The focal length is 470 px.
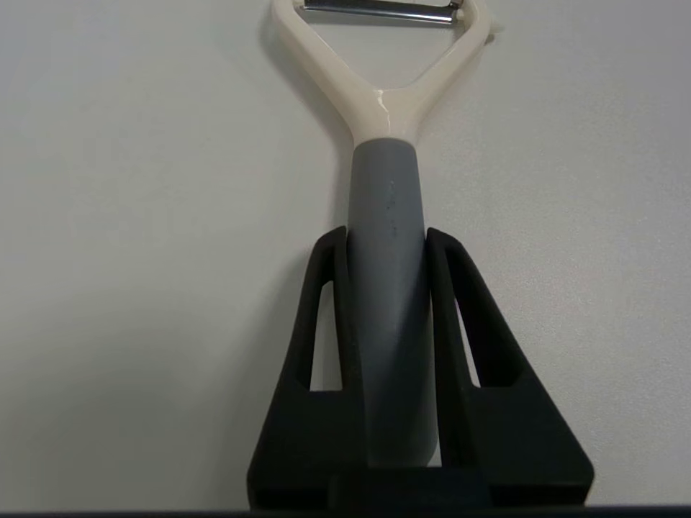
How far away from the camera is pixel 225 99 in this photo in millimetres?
145

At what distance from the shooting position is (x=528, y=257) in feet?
0.440

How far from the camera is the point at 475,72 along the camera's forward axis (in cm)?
14.9

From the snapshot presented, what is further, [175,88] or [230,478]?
[175,88]

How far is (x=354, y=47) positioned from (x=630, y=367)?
0.428 feet

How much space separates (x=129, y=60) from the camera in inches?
5.82

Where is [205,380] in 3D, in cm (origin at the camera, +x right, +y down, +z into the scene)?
(-3.8, 3.3, 12.6)

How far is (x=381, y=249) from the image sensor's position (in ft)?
0.373

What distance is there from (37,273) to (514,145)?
145 mm

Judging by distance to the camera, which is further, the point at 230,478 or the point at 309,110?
the point at 309,110

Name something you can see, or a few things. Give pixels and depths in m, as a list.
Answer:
- peeler (386, 288): 0.110 m

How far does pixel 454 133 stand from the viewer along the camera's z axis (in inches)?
5.63

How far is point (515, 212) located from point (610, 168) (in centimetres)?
3.4

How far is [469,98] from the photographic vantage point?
0.480 ft

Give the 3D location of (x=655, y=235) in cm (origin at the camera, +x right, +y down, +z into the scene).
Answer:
(9.3, -0.7, 13.6)

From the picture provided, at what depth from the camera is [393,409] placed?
0.329 feet

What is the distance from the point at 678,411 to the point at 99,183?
177 millimetres

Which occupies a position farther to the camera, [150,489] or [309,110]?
[309,110]
